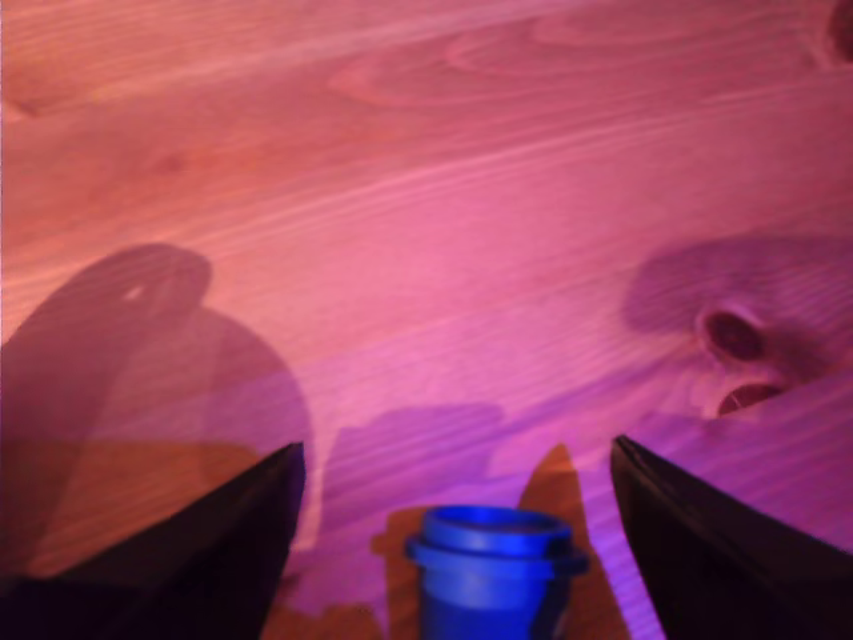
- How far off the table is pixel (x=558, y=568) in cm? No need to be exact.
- 3 centimeters
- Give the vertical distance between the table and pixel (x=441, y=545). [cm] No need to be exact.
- 3 centimeters
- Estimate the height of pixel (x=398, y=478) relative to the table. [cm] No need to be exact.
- 0 centimeters
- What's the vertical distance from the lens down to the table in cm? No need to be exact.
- 15 centimeters
